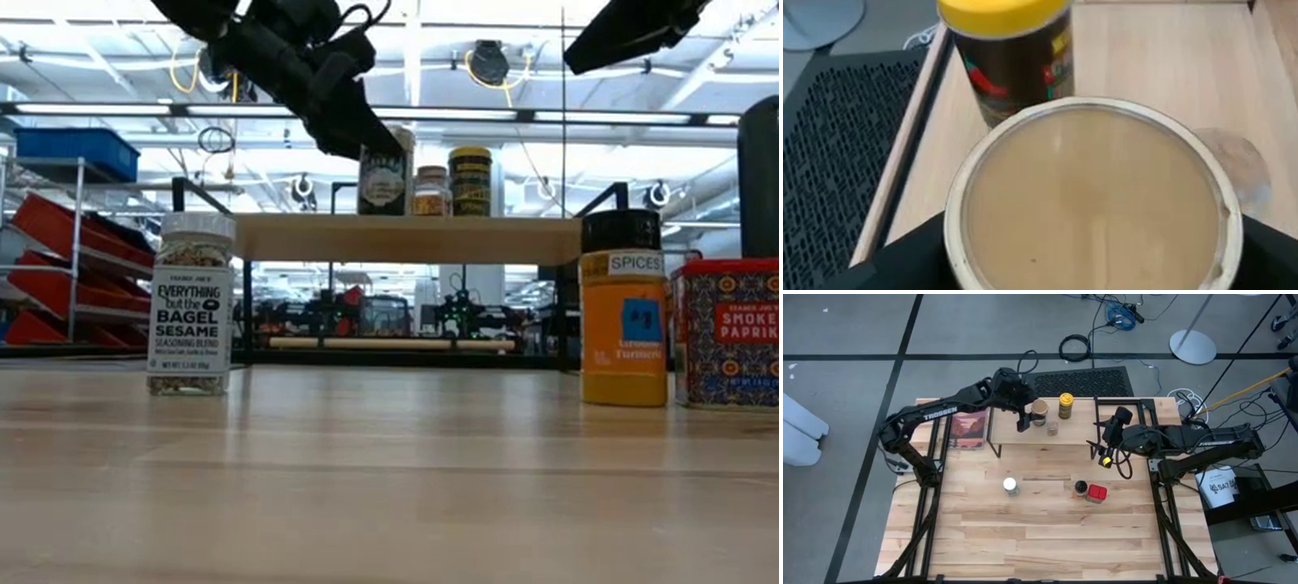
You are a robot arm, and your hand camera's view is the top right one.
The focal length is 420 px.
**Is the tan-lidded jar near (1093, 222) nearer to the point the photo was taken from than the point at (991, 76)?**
Yes

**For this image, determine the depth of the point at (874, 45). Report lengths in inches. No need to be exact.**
Roughly 65 in from the viewpoint.

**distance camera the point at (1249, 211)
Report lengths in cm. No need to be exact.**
That's 14 cm.

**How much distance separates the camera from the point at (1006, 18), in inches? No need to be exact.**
It's about 5 in away.

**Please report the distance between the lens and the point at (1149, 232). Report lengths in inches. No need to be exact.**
Roughly 3 in from the viewpoint.

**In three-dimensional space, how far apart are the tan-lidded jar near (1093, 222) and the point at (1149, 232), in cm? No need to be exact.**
The distance is about 1 cm.

